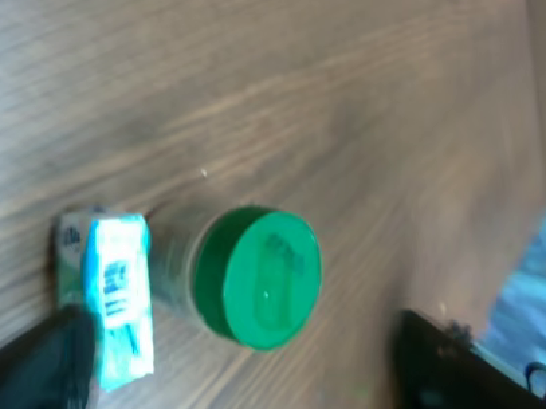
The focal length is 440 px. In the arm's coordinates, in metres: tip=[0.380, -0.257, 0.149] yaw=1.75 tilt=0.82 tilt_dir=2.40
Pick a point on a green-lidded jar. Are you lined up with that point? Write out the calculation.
Green-lidded jar: at (256, 276)
Going straight down, the gripper lands at: (35, 241)
Gap right in the image ≈ 0.071 m
Gap up in the image ≈ -0.012 m
Image right, in the arm's axes = (cos(yaw), sin(yaw)) = (cos(1.75), sin(1.75)) = (-0.178, 0.984)
Image up, in the arm's axes = (-sin(yaw), cos(yaw)) = (-0.984, -0.178)
Move = gap right * image right + gap up * image up = 0.071 * (-0.178, 0.984) + (-0.012) * (-0.984, -0.178) = (-0.001, 0.072) m
New position = tip + move = (0.380, -0.257) + (-0.001, 0.072) = (0.379, -0.185) m
Length of the move = sqrt((-0.001)^2 + 0.072^2) = 0.072 m
Lined up (within 0.02 m)? 0.072 >= 0.02, so no
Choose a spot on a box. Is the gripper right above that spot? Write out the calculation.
Box: at (117, 290)
Going straight down, the gripper lands at: (35, 241)
Gap right in the image ≈ 0.019 m
Gap up in the image ≈ -0.017 m
Image right, in the arm's axes = (cos(yaw), sin(yaw)) = (cos(1.75), sin(1.75)) = (-0.178, 0.984)
Image up, in the arm's axes = (-sin(yaw), cos(yaw)) = (-0.984, -0.178)
Move = gap right * image right + gap up * image up = 0.019 * (-0.178, 0.984) + (-0.017) * (-0.984, -0.178) = (0.013, 0.022) m
New position = tip + move = (0.380, -0.257) + (0.013, 0.022) = (0.393, -0.235) m
Length of the move = sqrt(0.013^2 + 0.022^2) = 0.026 m
Lined up (within 0.02 m)? 0.026 >= 0.02, so no
